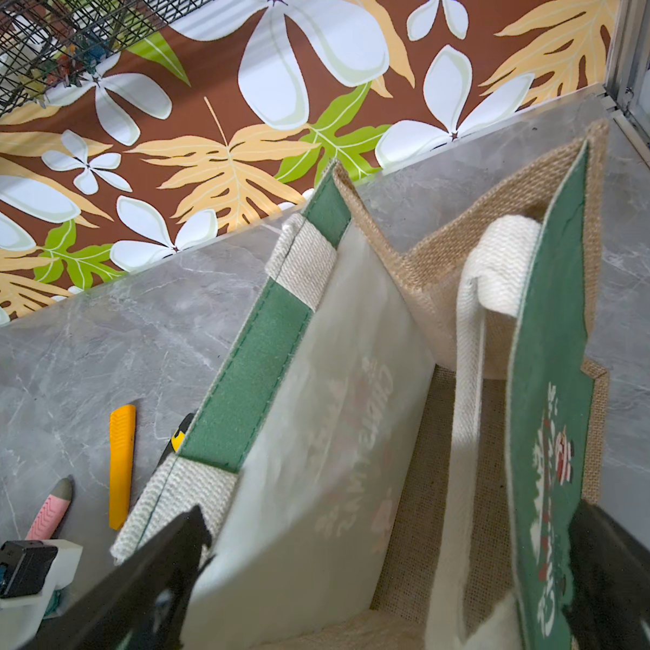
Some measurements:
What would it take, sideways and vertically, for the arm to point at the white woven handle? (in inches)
1.7 in right / 1.8 in up
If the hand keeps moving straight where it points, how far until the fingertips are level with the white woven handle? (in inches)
approximately 2.5 in
